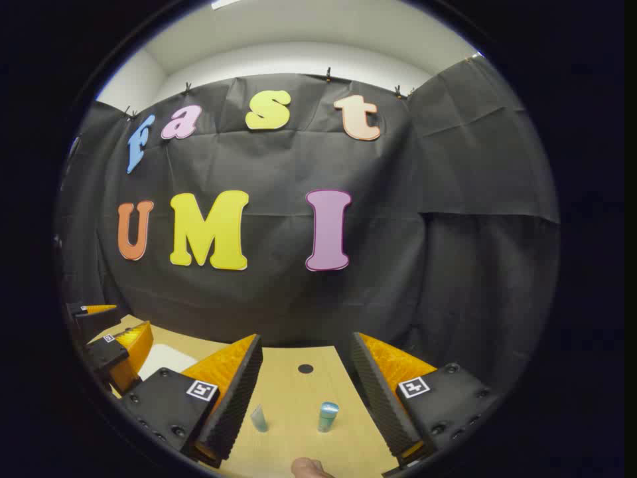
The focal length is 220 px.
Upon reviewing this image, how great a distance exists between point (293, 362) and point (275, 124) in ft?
3.51

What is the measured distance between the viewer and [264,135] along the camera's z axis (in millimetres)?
737

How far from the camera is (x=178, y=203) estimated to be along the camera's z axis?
68.8 centimetres

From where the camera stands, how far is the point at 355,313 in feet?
2.61

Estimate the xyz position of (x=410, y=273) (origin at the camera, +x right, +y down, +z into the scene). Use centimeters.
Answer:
(40.2, 16.9, 83.8)

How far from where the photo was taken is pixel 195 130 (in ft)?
2.29

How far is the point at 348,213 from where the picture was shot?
2.530 ft

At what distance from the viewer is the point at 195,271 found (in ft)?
2.29

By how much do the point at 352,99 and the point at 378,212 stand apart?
656 millimetres

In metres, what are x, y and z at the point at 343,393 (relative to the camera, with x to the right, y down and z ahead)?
(0.086, 0.541, 0.474)

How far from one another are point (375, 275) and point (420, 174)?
581 mm

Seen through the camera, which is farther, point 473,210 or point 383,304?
point 383,304

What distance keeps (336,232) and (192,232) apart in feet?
1.80

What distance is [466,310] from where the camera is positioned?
0.66 meters

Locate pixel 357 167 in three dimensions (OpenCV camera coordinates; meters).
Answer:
(0.159, -0.322, 0.780)

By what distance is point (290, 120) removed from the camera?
2.477 feet

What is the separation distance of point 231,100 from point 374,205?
86.2 cm

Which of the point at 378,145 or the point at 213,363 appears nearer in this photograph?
the point at 213,363

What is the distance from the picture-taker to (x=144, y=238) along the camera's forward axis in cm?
69.7

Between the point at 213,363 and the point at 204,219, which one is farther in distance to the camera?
the point at 204,219

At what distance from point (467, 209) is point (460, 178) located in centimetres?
15.1
